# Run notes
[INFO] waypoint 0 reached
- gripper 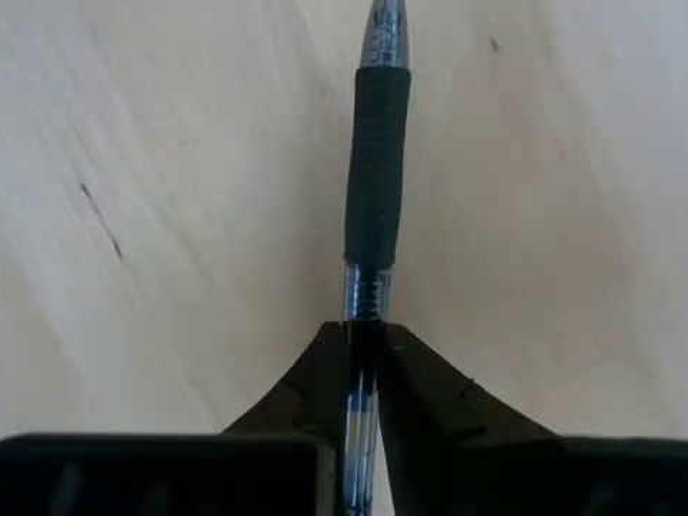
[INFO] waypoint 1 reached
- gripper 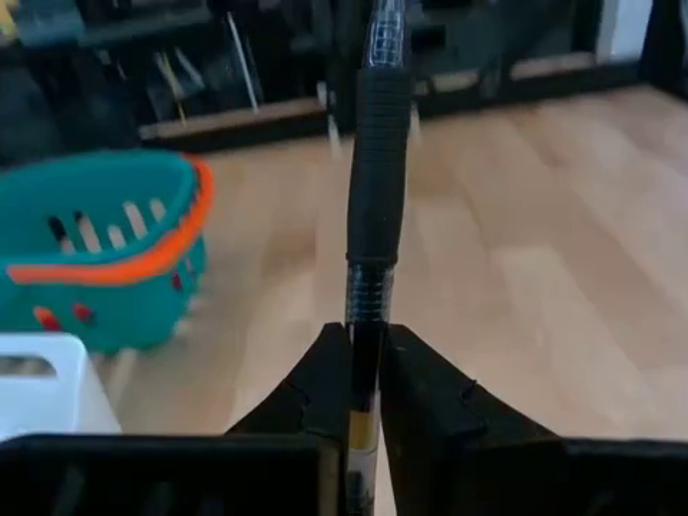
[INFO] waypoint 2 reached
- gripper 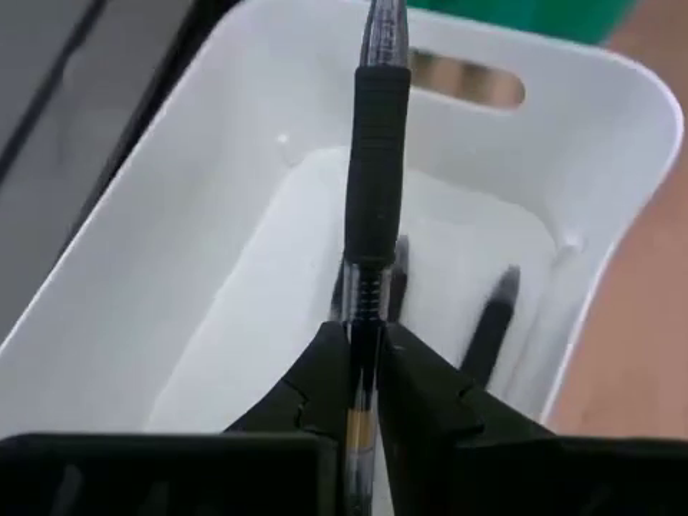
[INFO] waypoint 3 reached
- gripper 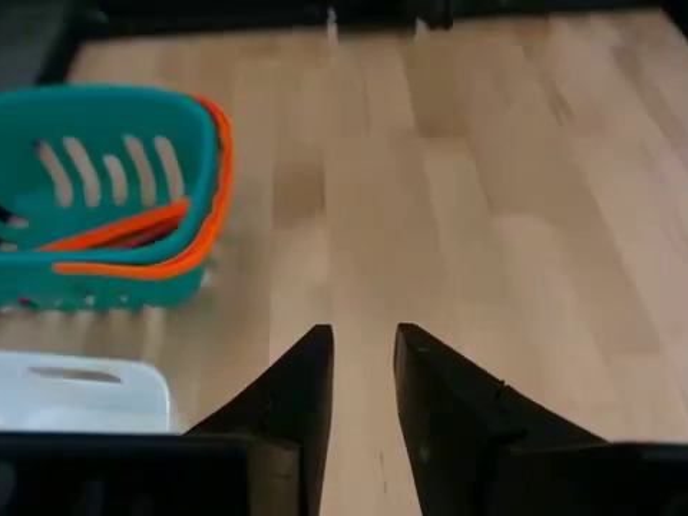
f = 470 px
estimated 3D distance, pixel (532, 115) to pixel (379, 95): 157 millimetres
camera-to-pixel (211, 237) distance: 291 millimetres
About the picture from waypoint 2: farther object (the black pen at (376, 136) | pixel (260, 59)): pixel (260, 59)
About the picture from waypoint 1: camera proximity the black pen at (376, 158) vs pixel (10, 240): the black pen at (376, 158)
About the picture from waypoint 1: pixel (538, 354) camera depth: 287 millimetres
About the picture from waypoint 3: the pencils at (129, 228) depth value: 371 millimetres
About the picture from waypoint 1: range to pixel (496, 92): 620 millimetres
